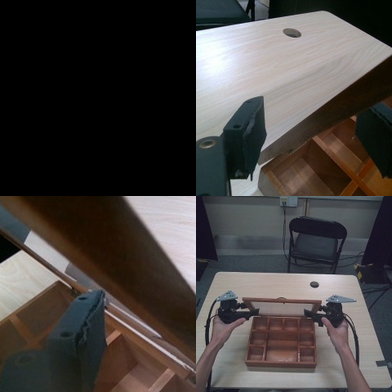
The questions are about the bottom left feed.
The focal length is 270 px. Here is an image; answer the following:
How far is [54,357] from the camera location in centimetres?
7.1

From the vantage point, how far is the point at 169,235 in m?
0.407

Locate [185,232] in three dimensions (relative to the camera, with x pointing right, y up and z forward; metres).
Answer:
(0.136, 0.097, 0.395)

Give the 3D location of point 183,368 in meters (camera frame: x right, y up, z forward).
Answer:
(0.060, -0.052, 0.178)

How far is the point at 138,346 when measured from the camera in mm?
215

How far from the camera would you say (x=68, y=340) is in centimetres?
7.1

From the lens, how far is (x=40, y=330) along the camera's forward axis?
12.91 inches

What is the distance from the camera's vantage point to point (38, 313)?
1.057 ft

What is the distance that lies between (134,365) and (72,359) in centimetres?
19.8

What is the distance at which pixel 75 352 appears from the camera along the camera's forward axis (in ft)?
0.232

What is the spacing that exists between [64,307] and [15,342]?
6.5 centimetres

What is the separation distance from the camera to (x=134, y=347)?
0.227 metres

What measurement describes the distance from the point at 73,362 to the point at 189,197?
0.486 m

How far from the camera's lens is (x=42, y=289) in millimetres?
433

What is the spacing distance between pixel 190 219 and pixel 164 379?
318 mm

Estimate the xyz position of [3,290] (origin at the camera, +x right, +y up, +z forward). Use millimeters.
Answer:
(-153, 6, 474)
